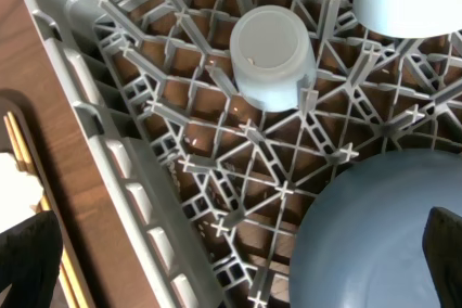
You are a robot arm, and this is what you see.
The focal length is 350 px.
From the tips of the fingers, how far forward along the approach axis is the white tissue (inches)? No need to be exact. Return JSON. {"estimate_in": 9}
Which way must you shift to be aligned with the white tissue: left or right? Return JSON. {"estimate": "left"}
